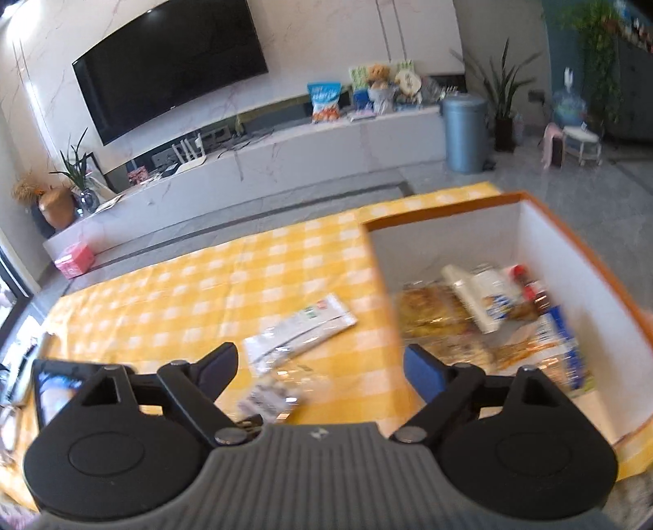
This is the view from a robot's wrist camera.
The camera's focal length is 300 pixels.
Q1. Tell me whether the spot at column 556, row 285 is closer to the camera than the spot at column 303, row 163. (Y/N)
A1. Y

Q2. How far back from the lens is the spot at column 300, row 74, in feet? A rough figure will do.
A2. 5 feet

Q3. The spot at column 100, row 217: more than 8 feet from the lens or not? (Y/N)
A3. N

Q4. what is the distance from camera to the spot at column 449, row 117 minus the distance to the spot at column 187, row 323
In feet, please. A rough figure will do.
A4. 3 feet

